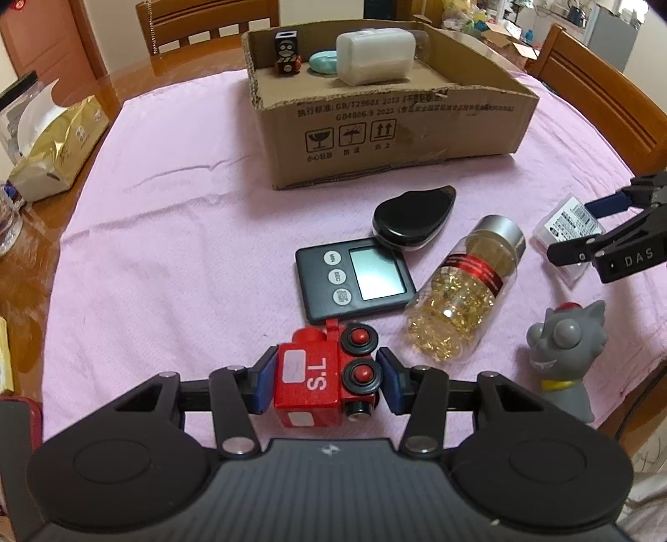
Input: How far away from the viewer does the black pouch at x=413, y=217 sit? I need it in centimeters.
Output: Approx. 19.7 cm.
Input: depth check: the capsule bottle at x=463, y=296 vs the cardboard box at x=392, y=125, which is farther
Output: The cardboard box.
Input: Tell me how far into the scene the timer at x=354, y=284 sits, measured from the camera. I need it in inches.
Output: Approx. 7.3 in.
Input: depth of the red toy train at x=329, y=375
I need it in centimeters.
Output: Approx. 12.6 cm.
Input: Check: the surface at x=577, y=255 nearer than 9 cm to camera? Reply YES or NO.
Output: NO.
